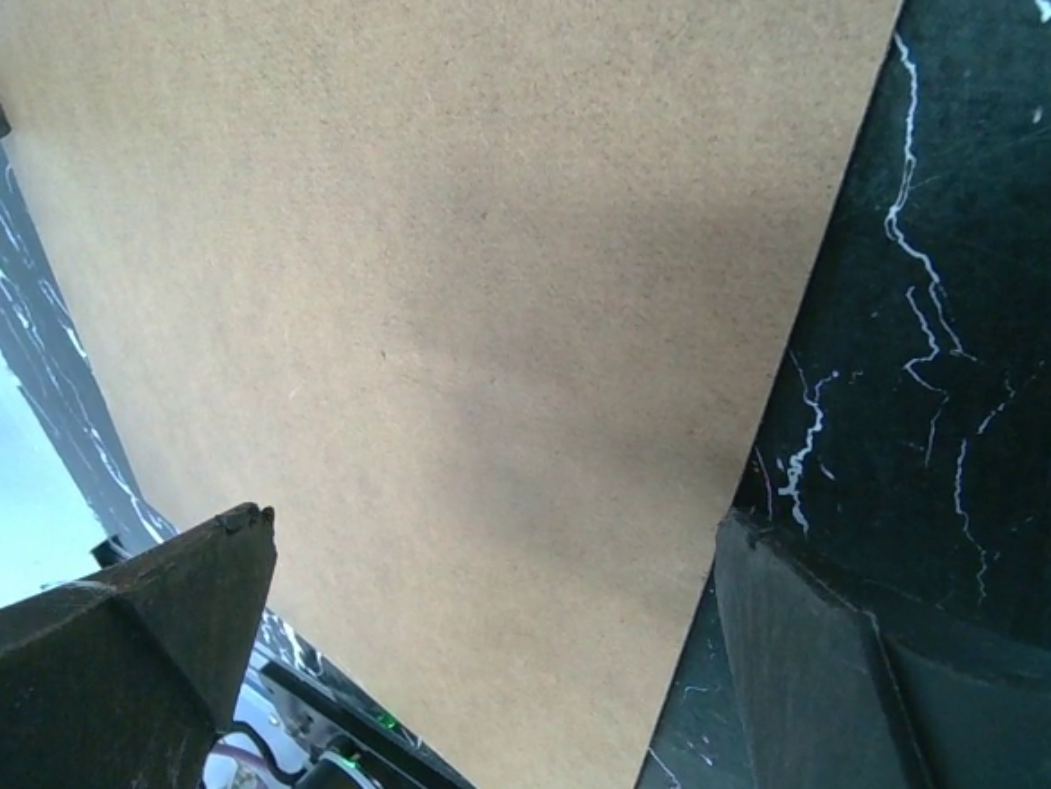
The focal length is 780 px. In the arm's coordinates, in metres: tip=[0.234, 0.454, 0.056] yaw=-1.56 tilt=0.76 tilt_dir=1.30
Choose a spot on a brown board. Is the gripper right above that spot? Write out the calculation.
Brown board: pixel (433, 217)
Going straight down, the gripper lands at: (589, 443)
Offset right in the image ~ -0.042 m
Offset up in the image ~ 0.039 m
Image right, in the arm's axes = (cos(yaw), sin(yaw)) = (cos(-1.56), sin(-1.56)) = (0.011, -1.000)
Image up, in the arm's axes = (-sin(yaw), cos(yaw)) = (1.000, 0.011)
Move = offset right * image right + offset up * image up = -0.042 * (0.011, -1.000) + 0.039 * (1.000, 0.011) = (0.039, 0.042) m
Goal = tip + move = (0.234, 0.454) + (0.039, 0.042) = (0.273, 0.496) m
Length of the move = sqrt(0.039**2 + 0.042**2) = 0.057 m
Lined up (within 0.02 m)? 0.057 >= 0.02, so no
